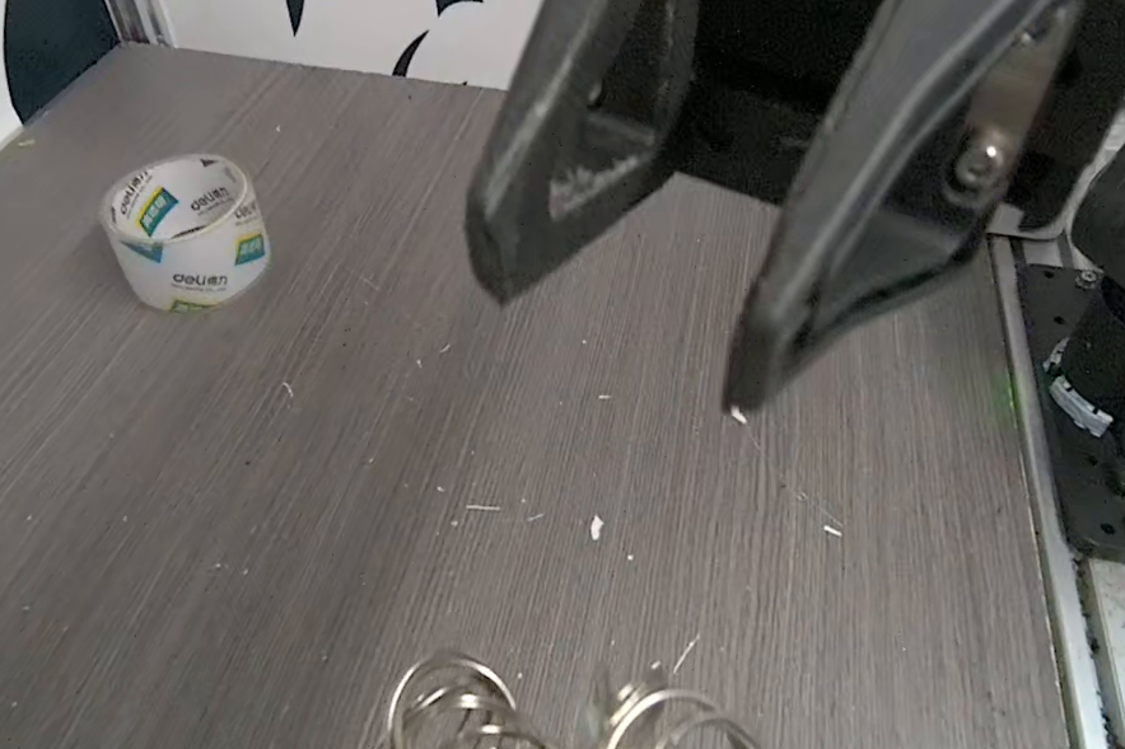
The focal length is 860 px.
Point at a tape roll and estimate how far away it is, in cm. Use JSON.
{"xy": [210, 232], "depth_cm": 48.9}
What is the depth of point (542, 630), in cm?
37.7
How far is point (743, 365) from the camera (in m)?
0.093
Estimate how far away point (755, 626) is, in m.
0.380
